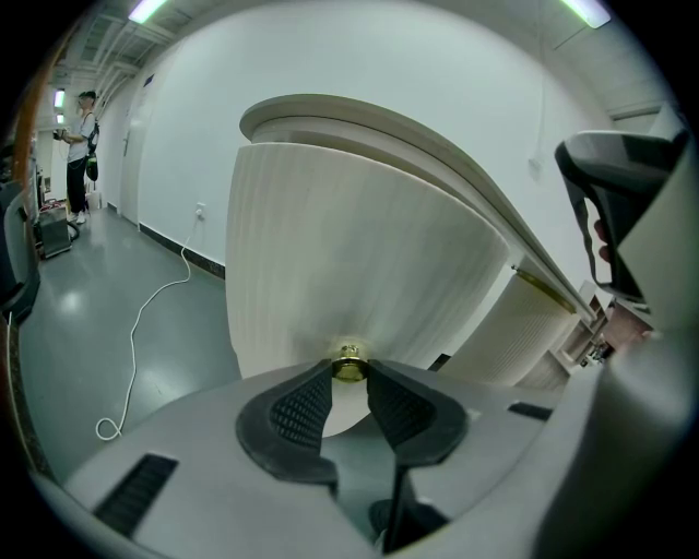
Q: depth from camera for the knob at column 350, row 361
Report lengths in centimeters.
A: 9.8 cm
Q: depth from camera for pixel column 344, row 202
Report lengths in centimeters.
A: 8.5 cm
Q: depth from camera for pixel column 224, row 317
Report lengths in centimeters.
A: 80.8 cm
